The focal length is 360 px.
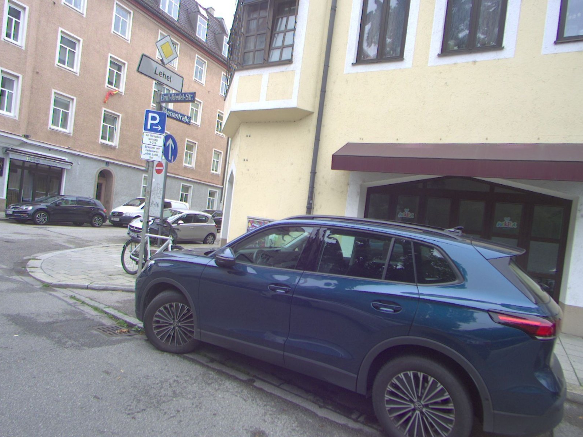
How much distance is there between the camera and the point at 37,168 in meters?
19.7

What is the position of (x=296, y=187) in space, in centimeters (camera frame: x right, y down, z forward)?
(13, -76, 914)

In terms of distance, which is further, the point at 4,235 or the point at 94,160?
the point at 94,160

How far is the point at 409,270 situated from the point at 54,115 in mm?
23924

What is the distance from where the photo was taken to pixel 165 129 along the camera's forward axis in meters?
7.11

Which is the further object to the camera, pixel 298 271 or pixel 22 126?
pixel 22 126

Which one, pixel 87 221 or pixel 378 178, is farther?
pixel 87 221

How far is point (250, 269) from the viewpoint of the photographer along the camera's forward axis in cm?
349

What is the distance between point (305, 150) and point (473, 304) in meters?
6.95

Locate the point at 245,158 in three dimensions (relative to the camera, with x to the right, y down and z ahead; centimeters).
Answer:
(-128, -158, 996)

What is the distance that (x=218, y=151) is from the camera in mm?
32772

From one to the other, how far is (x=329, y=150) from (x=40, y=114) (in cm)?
1854

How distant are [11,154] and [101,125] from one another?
5515mm

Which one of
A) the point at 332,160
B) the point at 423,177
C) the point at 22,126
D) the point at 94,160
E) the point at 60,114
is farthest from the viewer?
the point at 94,160

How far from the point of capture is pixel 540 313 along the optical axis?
243 cm

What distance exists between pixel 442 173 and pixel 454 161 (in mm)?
286

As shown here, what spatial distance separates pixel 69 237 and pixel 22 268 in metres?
5.79

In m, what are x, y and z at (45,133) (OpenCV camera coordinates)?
(-13.67, -4.56, 19.75)

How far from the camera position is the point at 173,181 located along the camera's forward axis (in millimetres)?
28256

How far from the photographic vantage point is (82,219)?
671 inches

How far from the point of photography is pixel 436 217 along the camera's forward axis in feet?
40.8

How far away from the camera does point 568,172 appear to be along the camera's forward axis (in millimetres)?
5922

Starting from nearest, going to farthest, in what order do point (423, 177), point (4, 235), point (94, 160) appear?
point (423, 177) → point (4, 235) → point (94, 160)
